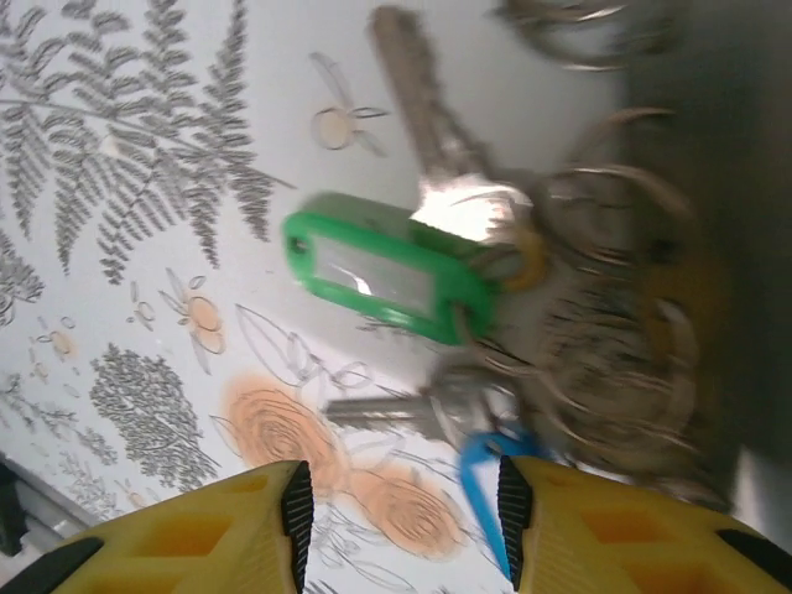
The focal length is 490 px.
Question: Shift needed to aim at the long key located at (427, 136), excluding any forward motion?
Answer: 0.004 metres to the right and 0.061 metres up

Question: how far is the long key located at (427, 136) in front of gripper along the direction its pointing
Answer: 0.021 metres

